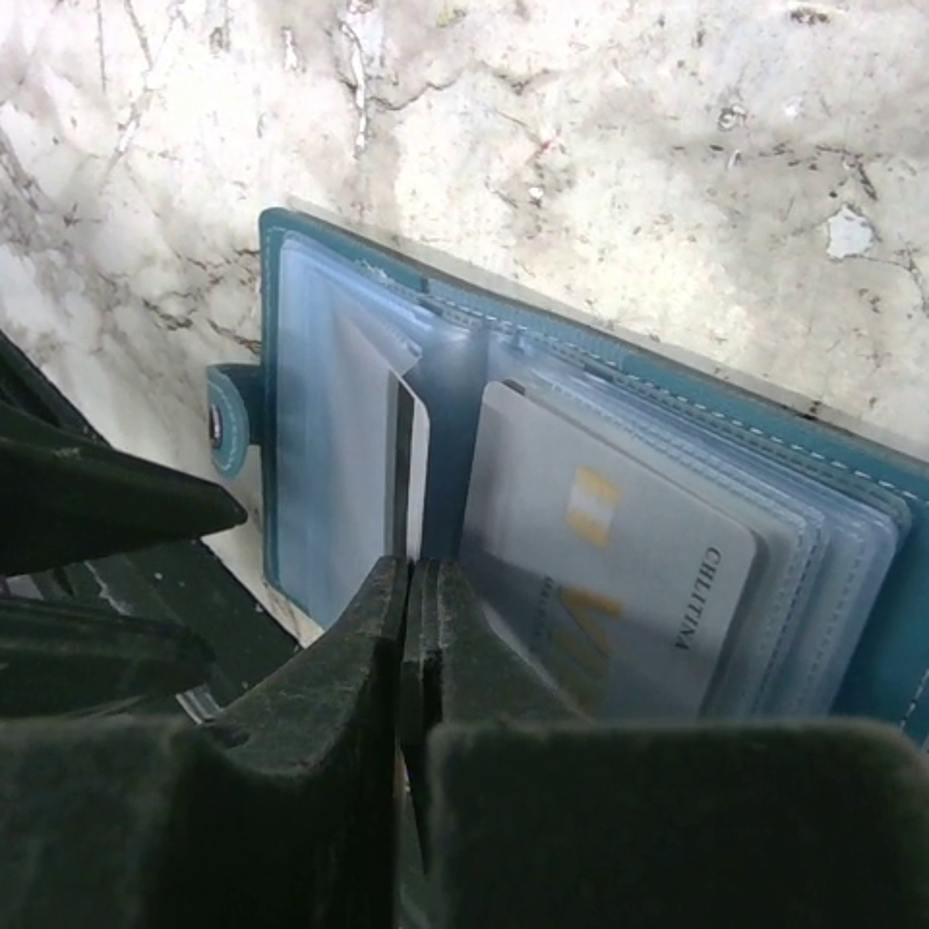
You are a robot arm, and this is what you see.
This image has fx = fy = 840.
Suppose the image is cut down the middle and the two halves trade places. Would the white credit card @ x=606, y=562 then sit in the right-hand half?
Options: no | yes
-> no
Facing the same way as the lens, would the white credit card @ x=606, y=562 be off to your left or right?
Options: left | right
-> right
